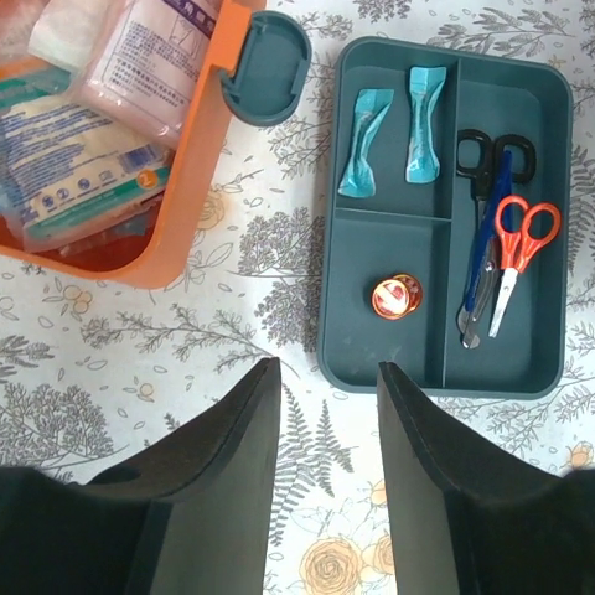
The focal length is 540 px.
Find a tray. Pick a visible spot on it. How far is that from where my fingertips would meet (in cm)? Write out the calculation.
Where the fingertips would meet: pixel (330, 370), depth ≈ 14.9 cm
Tray: pixel (396, 232), depth ≈ 34.7 cm
Ahead = object depth − fingertip depth = 34.7 − 14.9 = 19.8 cm
Right of the fingertips ≈ 3.9 cm
Down from the fingertips ≈ -6.5 cm
Distance = √(ahead² + right² + down²) = √(19.8² + 3.9² + (-6.5)²) = 21.2 cm
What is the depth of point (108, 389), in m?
0.314
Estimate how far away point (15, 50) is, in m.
0.267
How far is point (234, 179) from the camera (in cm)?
33.2
